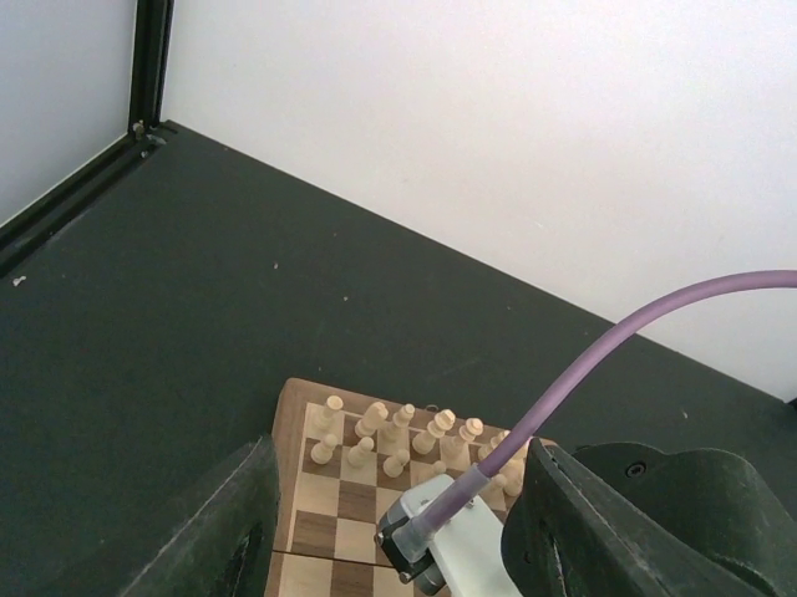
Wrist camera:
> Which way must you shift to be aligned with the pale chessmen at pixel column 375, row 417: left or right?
left
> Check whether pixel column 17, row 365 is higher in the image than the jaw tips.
yep
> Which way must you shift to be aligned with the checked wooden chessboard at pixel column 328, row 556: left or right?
left
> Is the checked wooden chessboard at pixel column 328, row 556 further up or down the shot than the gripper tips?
down
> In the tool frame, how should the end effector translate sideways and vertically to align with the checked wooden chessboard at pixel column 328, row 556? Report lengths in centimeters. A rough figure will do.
left 5cm, down 23cm
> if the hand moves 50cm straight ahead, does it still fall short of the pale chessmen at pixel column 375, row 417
nope
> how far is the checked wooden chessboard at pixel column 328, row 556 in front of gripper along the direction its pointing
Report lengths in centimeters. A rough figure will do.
~15cm
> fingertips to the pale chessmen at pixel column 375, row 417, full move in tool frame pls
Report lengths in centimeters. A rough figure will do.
left 2cm, down 18cm, forward 24cm
